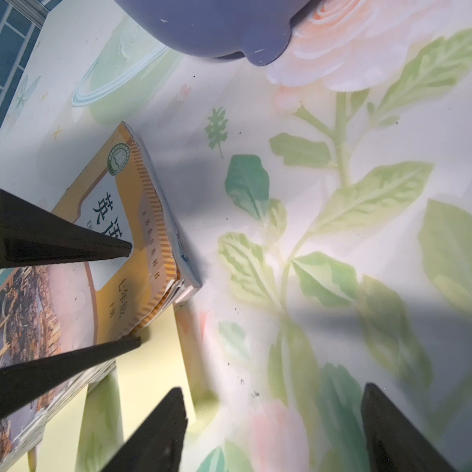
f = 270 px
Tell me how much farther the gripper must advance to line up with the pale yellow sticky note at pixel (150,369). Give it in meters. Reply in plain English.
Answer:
Depth-wise, along the approach, the pale yellow sticky note at pixel (150,369) lies in front of the fingers by 0.052 metres.
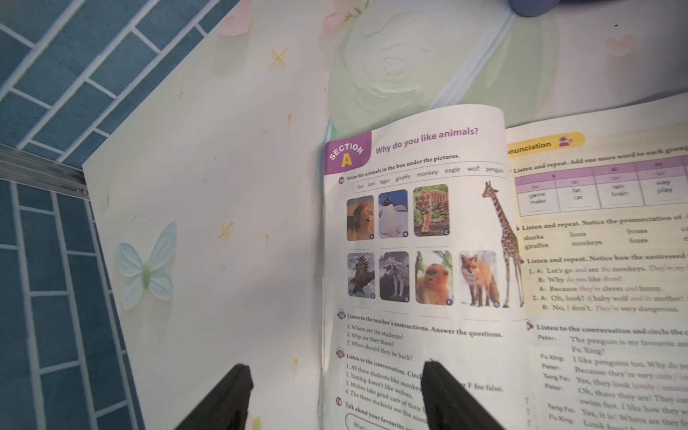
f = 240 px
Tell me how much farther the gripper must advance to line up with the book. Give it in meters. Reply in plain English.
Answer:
Depth-wise, along the approach, the book lies in front of the fingers by 0.069 metres.
